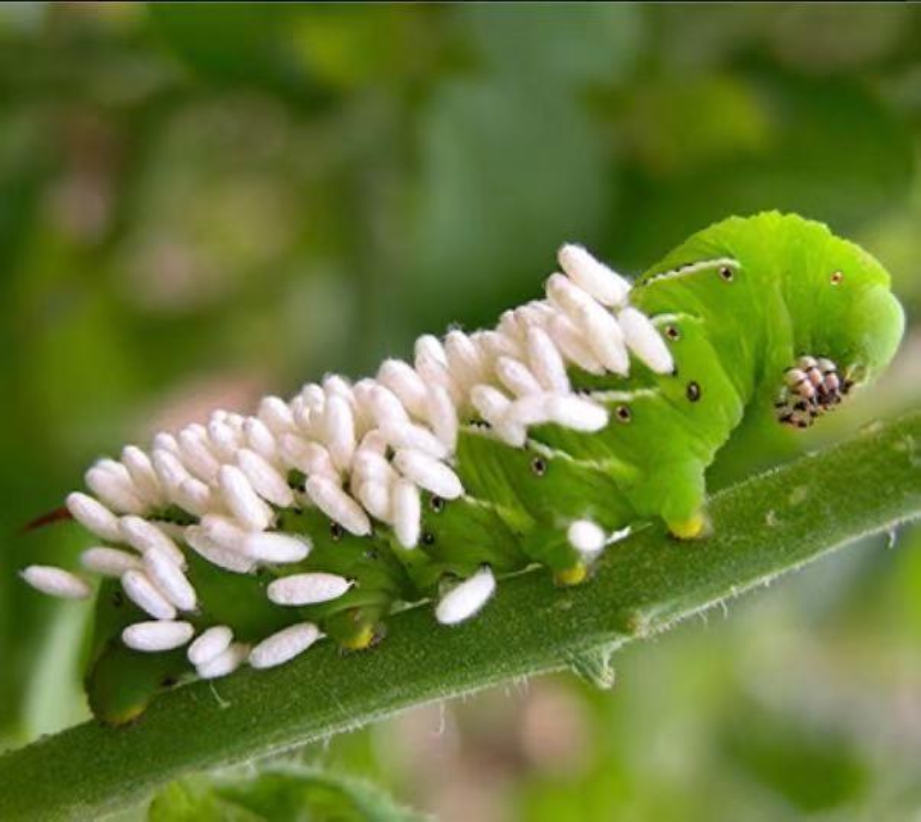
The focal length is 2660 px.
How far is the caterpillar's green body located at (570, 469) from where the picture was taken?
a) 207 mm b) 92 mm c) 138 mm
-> c)
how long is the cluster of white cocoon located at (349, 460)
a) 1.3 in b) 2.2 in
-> a)
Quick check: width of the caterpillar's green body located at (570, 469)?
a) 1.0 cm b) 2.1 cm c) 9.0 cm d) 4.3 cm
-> a)
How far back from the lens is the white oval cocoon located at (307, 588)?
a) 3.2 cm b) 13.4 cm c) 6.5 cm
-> b)
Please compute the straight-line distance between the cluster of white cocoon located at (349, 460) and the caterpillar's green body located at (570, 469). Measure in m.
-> 0.012 m.
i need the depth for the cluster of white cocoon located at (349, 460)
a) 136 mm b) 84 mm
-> a)
